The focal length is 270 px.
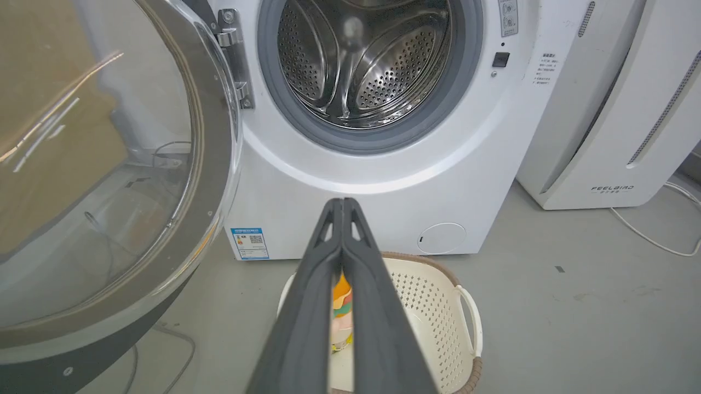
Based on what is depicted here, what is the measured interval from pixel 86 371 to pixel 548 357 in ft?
2.372

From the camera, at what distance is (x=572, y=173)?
28.68 inches

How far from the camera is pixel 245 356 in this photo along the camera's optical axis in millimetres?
509

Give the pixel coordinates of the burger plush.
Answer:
(340, 290)

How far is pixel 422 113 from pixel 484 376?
1.646ft

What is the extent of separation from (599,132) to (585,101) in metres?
0.087

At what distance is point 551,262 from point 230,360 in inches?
31.41

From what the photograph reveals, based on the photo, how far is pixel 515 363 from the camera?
1.629 ft

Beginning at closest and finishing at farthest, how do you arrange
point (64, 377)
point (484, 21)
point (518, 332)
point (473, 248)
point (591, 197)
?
point (64, 377) → point (484, 21) → point (518, 332) → point (473, 248) → point (591, 197)

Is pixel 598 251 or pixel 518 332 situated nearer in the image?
pixel 518 332

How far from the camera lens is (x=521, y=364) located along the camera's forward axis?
0.494m

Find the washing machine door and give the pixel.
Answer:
(110, 191)

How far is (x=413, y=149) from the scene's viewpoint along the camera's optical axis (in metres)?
0.503

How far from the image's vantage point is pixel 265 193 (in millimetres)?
533

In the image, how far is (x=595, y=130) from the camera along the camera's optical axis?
0.649 meters

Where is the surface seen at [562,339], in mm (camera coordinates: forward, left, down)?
(527, -448, 310)

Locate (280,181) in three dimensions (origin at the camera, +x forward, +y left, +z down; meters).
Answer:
(0.515, 0.129, -0.017)

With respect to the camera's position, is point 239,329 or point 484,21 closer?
point 484,21

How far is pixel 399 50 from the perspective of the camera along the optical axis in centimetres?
65.2
